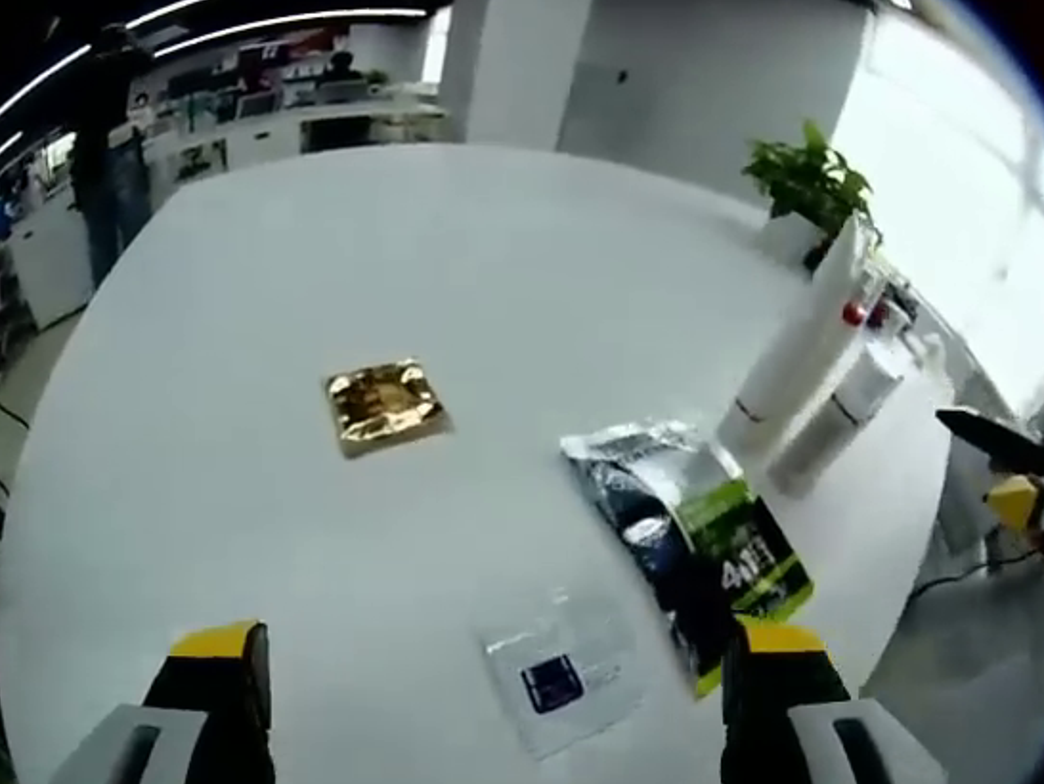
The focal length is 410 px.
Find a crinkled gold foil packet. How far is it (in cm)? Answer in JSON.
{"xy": [383, 404], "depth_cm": 23.3}
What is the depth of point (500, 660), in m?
0.156
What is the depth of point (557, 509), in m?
0.206
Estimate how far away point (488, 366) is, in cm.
26.6
